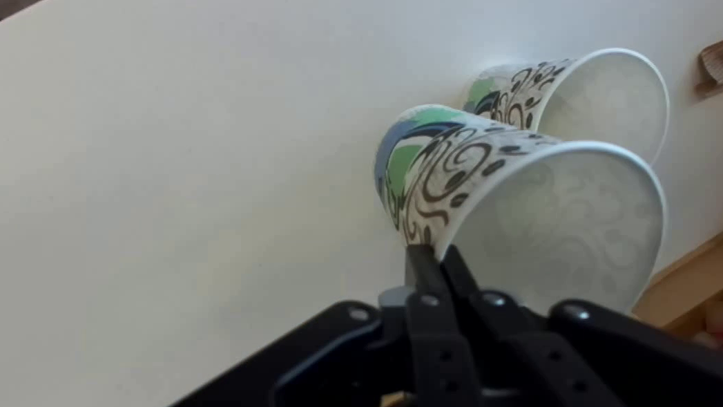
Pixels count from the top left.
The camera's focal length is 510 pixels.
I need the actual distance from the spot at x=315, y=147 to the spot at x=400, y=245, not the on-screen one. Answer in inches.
about 4.3 inches

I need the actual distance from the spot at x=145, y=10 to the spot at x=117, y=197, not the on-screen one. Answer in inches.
about 4.8 inches

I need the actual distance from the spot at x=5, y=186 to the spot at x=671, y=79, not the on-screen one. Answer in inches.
about 19.8 inches

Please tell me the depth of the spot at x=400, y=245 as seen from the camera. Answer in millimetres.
about 408 millimetres

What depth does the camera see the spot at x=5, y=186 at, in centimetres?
about 31.3 centimetres

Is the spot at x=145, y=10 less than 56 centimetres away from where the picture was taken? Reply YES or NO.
YES

